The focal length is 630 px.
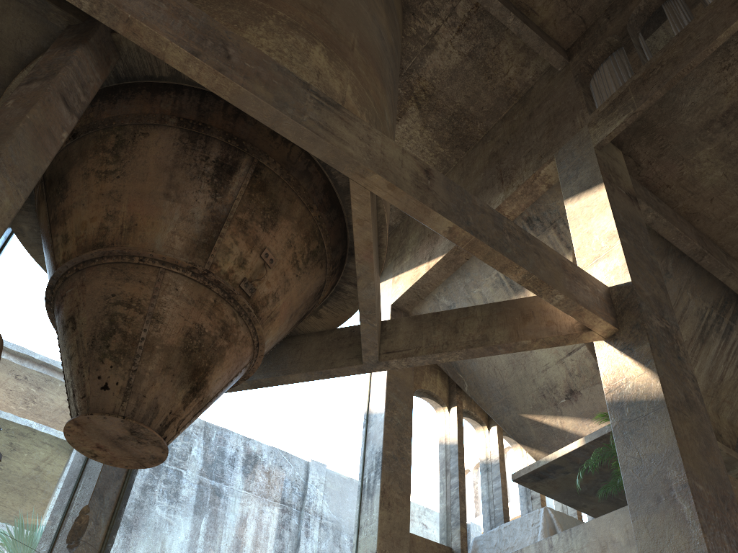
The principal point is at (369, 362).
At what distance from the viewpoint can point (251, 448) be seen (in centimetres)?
5156

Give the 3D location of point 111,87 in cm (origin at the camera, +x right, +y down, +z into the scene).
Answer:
(-228, -243, 560)

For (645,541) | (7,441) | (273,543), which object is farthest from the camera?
(273,543)

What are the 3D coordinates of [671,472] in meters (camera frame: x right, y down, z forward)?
(2.61, 0.96, 5.47)

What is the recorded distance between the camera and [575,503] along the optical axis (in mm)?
10679

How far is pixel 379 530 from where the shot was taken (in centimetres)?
902

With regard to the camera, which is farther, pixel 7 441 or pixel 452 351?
pixel 7 441

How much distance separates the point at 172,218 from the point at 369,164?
1.72 m

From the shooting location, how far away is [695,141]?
8.89 m

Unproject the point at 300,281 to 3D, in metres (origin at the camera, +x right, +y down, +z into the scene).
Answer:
(-0.67, -0.79, 6.21)

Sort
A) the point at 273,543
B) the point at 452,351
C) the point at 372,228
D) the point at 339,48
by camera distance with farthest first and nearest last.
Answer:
the point at 273,543
the point at 452,351
the point at 339,48
the point at 372,228

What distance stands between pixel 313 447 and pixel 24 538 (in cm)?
2045

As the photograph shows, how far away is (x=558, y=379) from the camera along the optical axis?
32.8 ft

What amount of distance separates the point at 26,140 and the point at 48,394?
141 feet

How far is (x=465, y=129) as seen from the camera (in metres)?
11.4

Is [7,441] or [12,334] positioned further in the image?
[7,441]

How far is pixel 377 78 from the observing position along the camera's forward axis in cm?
708

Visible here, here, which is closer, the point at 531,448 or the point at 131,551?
the point at 531,448

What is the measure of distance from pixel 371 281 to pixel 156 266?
2.12m

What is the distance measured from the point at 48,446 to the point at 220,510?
13.2m

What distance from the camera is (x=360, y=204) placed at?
5.62m

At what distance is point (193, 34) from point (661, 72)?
5937mm

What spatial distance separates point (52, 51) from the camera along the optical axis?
4.87 meters
